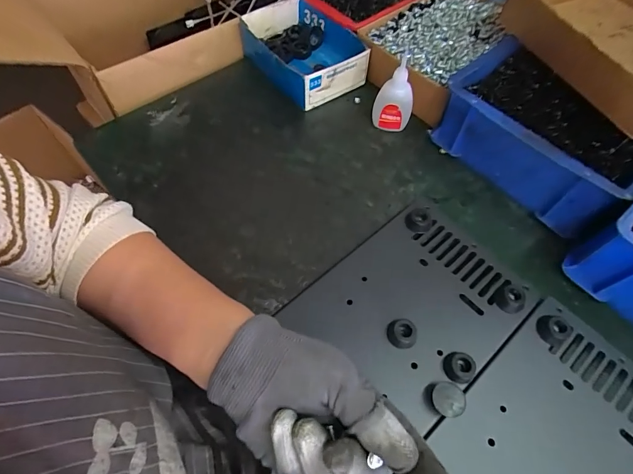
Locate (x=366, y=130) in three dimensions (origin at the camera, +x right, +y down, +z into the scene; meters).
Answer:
(0.063, -0.135, 0.460)

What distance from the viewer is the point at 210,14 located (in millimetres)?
688

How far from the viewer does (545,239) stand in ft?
1.255

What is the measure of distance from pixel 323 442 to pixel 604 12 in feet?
1.907

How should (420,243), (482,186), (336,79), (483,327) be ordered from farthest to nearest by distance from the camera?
(336,79)
(482,186)
(420,243)
(483,327)

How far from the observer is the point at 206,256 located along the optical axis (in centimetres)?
36.6

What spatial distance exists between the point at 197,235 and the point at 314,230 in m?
0.122

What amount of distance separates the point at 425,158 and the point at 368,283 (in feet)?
0.622

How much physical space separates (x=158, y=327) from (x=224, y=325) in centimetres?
4.7

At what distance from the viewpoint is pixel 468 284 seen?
0.343 m

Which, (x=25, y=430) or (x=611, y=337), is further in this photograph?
(x=611, y=337)

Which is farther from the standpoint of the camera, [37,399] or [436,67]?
[436,67]

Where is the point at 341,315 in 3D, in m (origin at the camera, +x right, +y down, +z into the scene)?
(0.023, 0.071, 0.328)

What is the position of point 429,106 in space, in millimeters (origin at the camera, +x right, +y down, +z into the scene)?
(138, -158, 440)

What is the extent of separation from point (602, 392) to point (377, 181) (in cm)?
28.0

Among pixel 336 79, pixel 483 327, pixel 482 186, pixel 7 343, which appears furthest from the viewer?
pixel 336 79

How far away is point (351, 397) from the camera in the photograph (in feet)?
0.644

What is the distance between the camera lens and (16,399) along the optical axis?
17.0 centimetres

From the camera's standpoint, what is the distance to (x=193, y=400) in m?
0.342

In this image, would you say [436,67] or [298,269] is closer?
[298,269]

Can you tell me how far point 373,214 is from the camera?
39.1 cm

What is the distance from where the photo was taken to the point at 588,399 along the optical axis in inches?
11.54

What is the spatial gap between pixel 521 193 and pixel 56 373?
0.432m
